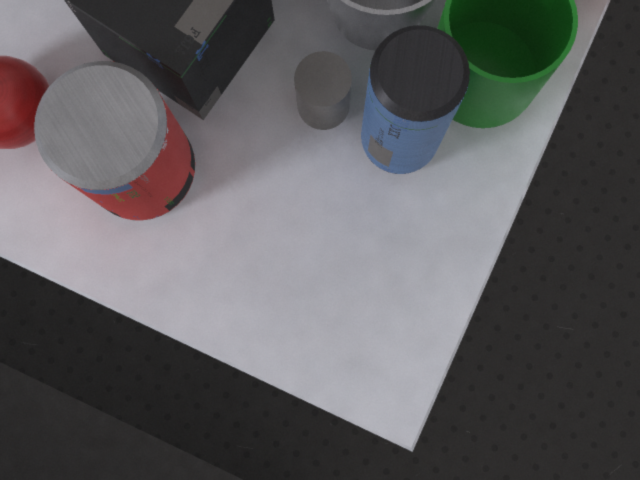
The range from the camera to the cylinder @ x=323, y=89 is 53 cm.
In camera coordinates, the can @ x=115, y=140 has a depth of 47 cm.
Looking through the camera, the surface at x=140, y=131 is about 47 cm away.
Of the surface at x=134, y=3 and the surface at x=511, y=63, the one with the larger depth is the surface at x=511, y=63.
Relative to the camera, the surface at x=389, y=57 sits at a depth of 45 cm.
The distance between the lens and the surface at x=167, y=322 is 56 cm.
